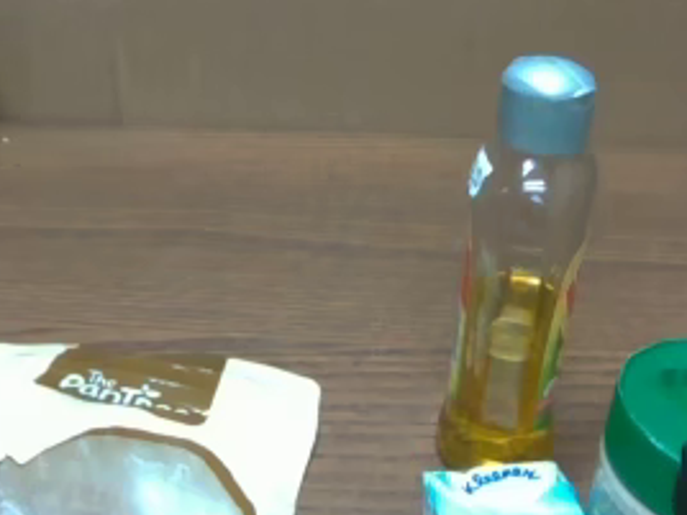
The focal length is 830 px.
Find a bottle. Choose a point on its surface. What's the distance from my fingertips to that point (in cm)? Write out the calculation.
Where the fingertips would meet: pixel (278, 466), depth ≈ 9.5 cm
Bottle: pixel (534, 165), depth ≈ 27.6 cm
Ahead = object depth - fingertip depth = 27.6 - 9.5 = 18.1 cm
Right of the fingertips ≈ 8.5 cm
Down from the fingertips ≈ -3.3 cm
Straight-line distance = sqrt(ahead^2 + right^2 + down^2) = sqrt(18.1^2 + 8.5^2 + (-3.3)^2) = 20.3 cm
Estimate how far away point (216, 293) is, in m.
0.443
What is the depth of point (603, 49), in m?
0.589
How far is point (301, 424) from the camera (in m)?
0.349
